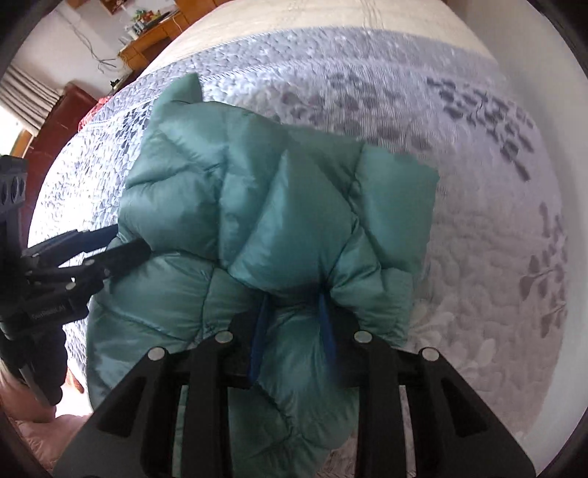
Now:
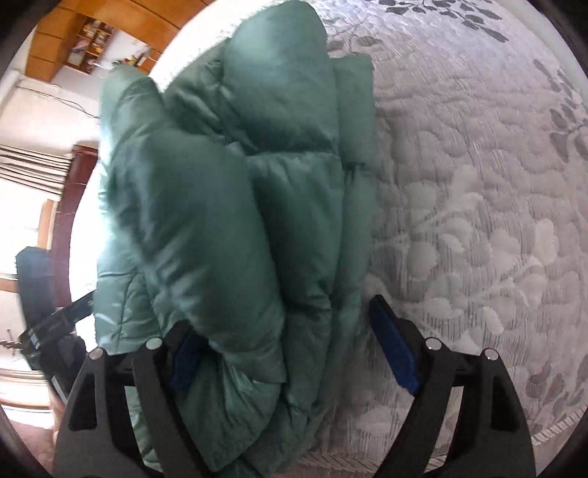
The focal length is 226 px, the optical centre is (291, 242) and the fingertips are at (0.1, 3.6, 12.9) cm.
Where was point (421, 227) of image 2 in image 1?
[408, 331]
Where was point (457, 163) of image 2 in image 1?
[448, 290]
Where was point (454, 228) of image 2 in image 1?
[429, 336]
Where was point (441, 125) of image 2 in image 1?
[449, 258]
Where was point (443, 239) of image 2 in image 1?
[419, 342]
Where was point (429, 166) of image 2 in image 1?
[429, 288]
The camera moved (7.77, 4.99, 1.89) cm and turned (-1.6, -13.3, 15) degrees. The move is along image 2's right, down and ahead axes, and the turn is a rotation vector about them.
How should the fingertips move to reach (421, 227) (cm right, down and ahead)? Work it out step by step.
In image 1: (408, 331)
Lens distortion: too large to triangulate
Depth by eye ≈ 12.3 cm
Right of the camera ≈ 8.0 cm
Down from the camera ≈ -0.9 cm
Offset = (right, down, depth) − fingertips = (8.0, -0.9, 12.3) − (0.1, 3.6, 12.9) = (7.9, -4.5, -0.6) cm
Between the fingers? no
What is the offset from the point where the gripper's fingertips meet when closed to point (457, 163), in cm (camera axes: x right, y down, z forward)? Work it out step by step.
In image 1: (448, 290)
Lens distortion: too large to triangulate
Depth by eye ≈ 11.4 cm
Right of the camera ≈ 11.1 cm
Down from the camera ≈ -5.3 cm
Offset = (right, down, depth) − fingertips = (11.1, -5.3, 11.4) − (0.1, 3.6, 12.9) = (11.0, -8.9, -1.5) cm
Between the fingers? no
